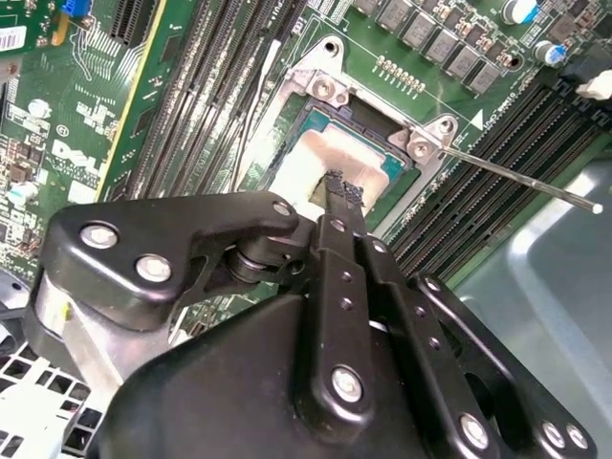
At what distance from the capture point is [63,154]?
169mm

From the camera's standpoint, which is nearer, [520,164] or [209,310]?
[520,164]

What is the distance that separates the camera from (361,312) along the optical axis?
0.08 m

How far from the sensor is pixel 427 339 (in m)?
0.08

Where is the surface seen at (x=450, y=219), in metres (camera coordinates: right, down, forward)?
(0.067, -0.004, 0.174)

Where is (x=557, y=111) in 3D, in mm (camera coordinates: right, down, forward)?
(99, -45, 146)

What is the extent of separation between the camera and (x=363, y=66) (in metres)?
0.14

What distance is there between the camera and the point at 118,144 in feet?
0.43

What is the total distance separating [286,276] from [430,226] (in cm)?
9.4

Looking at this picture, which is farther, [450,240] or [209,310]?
[209,310]

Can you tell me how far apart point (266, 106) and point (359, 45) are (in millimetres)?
42

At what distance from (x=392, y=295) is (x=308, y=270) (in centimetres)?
2.3

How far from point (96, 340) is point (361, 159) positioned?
12.0 centimetres

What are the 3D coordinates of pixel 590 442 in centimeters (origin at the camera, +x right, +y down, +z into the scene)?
(6.3, 4.8, 8.3)

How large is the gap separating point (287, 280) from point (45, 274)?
6.1 cm

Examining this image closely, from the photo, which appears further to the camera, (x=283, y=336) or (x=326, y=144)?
(x=326, y=144)

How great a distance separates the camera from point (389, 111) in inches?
5.79

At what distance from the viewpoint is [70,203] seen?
0.601 ft

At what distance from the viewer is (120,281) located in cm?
6.4

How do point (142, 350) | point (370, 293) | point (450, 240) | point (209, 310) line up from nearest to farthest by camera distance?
point (142, 350)
point (370, 293)
point (450, 240)
point (209, 310)

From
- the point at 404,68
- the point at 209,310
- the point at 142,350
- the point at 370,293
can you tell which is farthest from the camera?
the point at 209,310

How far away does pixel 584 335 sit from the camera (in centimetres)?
13.4
